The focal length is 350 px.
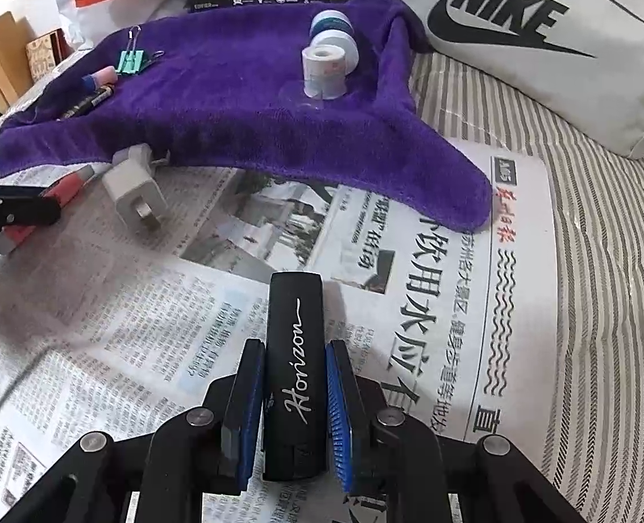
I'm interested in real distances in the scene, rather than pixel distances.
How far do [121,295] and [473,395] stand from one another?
0.159 metres

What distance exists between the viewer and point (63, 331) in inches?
5.32

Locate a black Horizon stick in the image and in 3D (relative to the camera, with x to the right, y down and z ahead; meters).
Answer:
[293,369], at (-0.009, 0.037, 0.115)

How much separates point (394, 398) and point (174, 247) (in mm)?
123

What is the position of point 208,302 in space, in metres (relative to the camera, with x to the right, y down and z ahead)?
(-0.049, 0.018, 0.145)

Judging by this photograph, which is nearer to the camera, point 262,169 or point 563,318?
point 563,318

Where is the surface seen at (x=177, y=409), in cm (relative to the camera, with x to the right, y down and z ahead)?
(-5.4, 5.6, 11.6)

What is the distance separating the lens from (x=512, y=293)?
137mm

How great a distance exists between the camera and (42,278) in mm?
154

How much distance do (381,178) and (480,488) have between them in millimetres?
138

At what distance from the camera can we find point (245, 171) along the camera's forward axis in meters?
0.190

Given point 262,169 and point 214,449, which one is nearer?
point 214,449

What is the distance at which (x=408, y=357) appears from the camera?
12.7 cm

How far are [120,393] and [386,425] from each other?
0.107 meters

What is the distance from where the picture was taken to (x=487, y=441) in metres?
0.069

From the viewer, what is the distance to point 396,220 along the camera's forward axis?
165 millimetres

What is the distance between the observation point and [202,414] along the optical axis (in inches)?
3.04

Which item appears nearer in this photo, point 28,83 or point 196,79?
point 196,79
